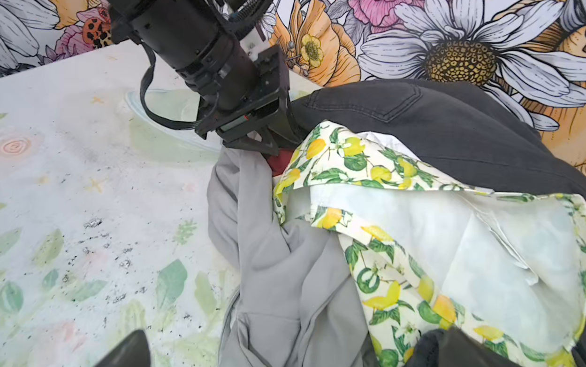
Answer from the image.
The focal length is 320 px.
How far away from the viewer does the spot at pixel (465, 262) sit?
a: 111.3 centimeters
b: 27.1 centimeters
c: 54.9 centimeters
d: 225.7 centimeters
b

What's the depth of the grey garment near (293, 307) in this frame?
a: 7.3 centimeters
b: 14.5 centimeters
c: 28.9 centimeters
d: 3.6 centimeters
c

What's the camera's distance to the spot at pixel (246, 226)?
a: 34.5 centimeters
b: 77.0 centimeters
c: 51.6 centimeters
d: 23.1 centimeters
a

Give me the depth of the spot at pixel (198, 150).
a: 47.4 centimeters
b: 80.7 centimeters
a

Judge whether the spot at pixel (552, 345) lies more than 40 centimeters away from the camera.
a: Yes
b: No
b

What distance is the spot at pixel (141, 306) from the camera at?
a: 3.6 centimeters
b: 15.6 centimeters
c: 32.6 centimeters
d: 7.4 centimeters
c

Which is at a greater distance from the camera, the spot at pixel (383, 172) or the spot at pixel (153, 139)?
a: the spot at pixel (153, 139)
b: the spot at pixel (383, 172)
a

